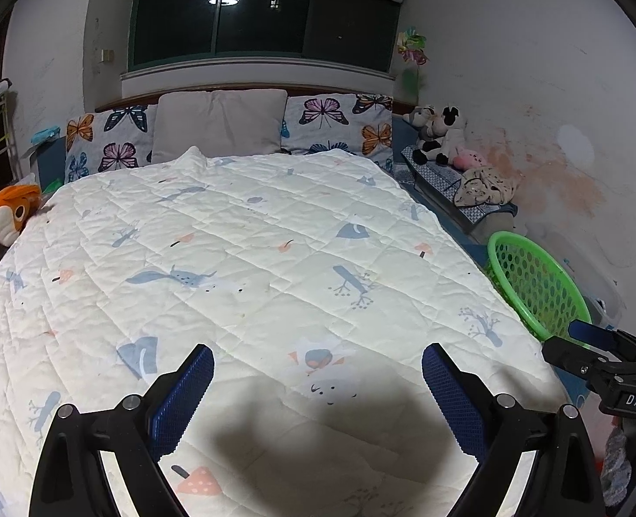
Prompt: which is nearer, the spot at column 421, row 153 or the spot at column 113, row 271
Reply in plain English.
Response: The spot at column 113, row 271 is closest.

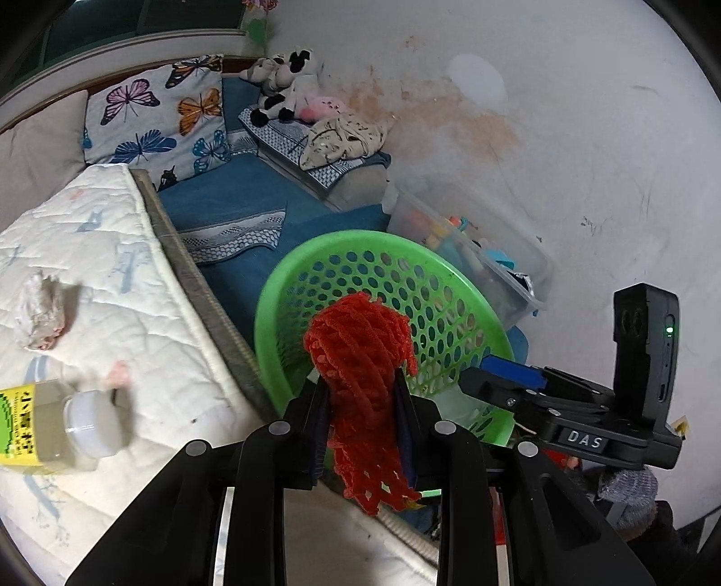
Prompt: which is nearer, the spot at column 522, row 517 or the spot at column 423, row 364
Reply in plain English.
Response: The spot at column 522, row 517 is closest.

